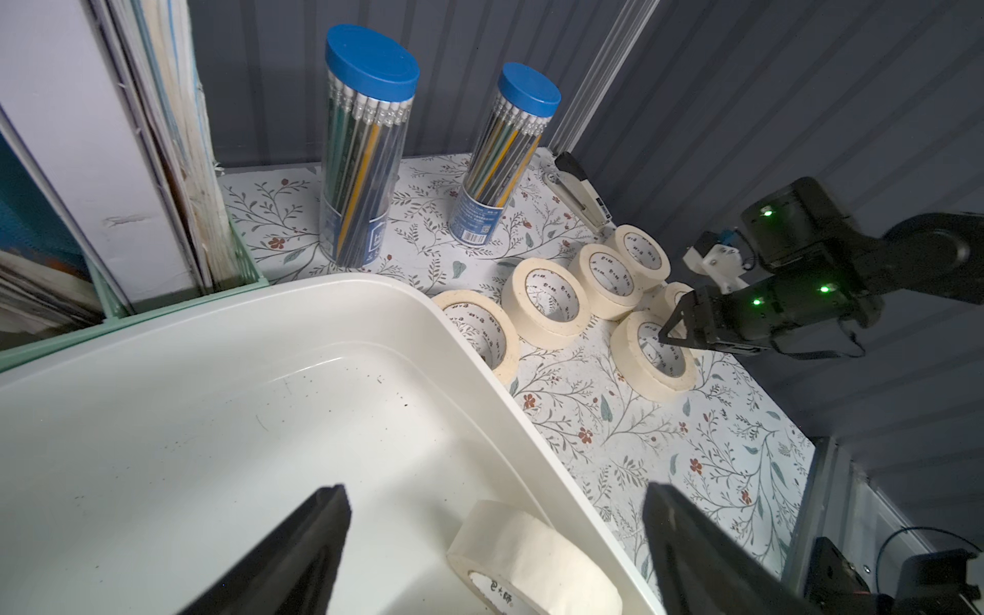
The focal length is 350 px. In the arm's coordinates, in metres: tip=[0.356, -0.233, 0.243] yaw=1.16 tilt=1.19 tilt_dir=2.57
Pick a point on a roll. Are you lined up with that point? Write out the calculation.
Roll: pixel (476, 314)
Going straight down, the gripper lands at: (383, 570)
Offset right in the picture ≈ 0.059 m
Offset up in the picture ≈ 0.224 m
Picture right, in the arm's axes = (cos(yaw), sin(yaw)) = (cos(1.16), sin(1.16)) = (0.399, 0.917)
Picture up, in the arm's axes = (-sin(yaw), cos(yaw)) = (-0.917, 0.399)
Move = offset right × picture right + offset up × picture up = 0.059 × (0.399, 0.917) + 0.224 × (-0.917, 0.399) = (-0.182, 0.143) m
Goal = tip + move = (0.356, -0.233) + (-0.182, 0.143) = (0.174, -0.090) m
Length of the move = √((-0.182)² + 0.143²) = 0.231 m
Lined up (within 0.02 m)? 0.231 ≥ 0.02, so no
